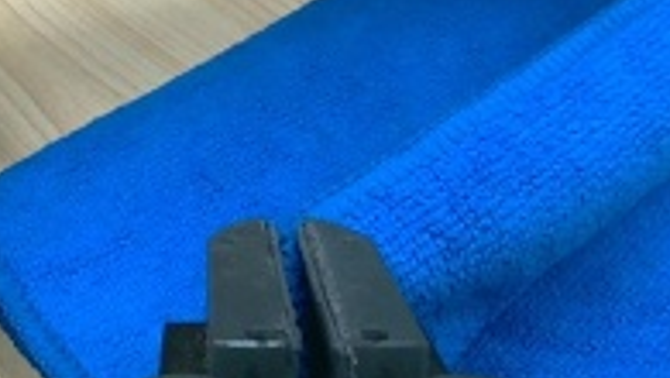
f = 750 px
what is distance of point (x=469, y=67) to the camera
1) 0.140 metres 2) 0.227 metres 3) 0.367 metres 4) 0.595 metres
2

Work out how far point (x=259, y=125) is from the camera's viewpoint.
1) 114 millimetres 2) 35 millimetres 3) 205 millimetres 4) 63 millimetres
3

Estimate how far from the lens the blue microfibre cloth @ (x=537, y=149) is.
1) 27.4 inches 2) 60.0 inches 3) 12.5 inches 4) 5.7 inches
4

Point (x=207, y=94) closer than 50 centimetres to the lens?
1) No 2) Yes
2

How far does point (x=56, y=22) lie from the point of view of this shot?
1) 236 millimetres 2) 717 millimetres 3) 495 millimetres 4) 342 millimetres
1

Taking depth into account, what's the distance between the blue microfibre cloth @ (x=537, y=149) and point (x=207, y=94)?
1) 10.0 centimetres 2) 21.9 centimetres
1

